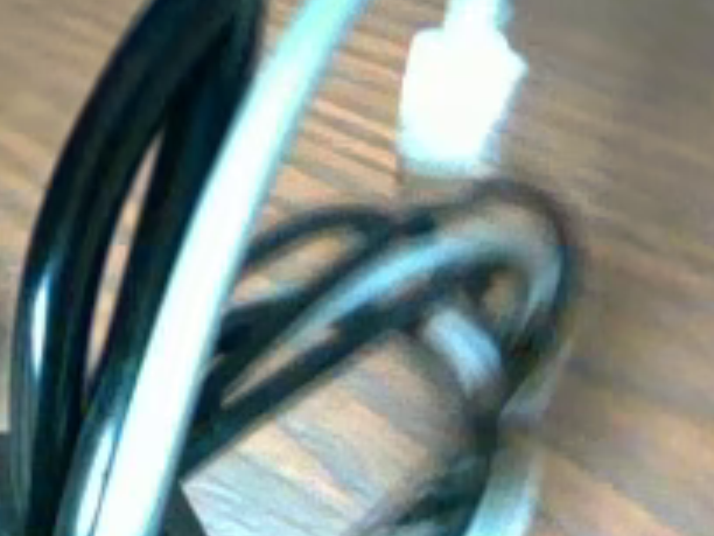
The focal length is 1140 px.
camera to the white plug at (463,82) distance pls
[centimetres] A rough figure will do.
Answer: The camera is 30 cm from the white plug at (463,82).
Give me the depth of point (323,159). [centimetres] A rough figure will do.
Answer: Its depth is about 31 cm.
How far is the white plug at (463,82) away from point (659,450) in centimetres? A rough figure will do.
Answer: Looks like 10 cm.
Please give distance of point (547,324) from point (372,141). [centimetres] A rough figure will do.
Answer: Best guess: 6 cm.
